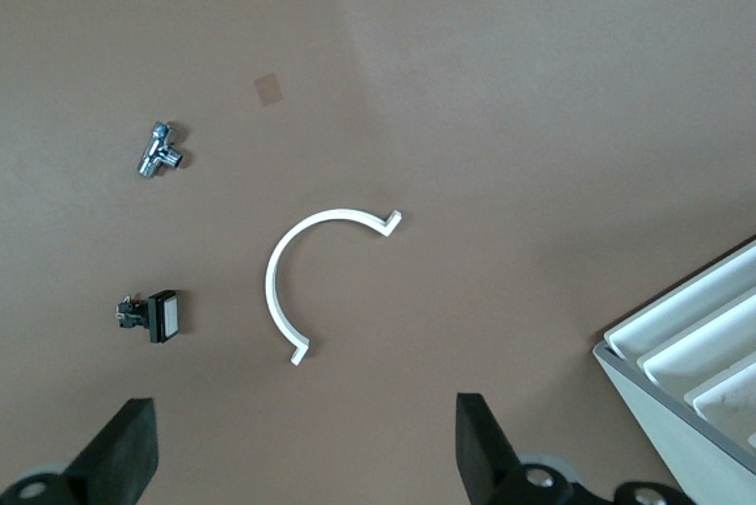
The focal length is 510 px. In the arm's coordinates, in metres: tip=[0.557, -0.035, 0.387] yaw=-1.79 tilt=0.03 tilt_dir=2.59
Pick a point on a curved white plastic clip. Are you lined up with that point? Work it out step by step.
Curved white plastic clip: pixel (338, 214)
Going straight down, the gripper lands at: (335, 229)
Gap right in the picture ≈ 0.004 m
Gap up in the picture ≈ 0.018 m
Picture right, in the arm's axes = (cos(yaw), sin(yaw)) = (cos(-1.79), sin(-1.79)) = (-0.217, -0.976)
Picture up, in the arm's axes = (-sin(yaw), cos(yaw)) = (0.976, -0.217)
Move = gap right * picture right + gap up * picture up = 0.004 * (-0.217, -0.976) + 0.018 * (0.976, -0.217) = (0.017, -0.008) m
New position = tip + move = (0.557, -0.035) + (0.017, -0.008) = (0.574, -0.043) m
Length of the move = sqrt(0.017^2 + (-0.008)^2) = 0.019 m
Lined up (within 0.02 m)? 0.019 < 0.02, so yes
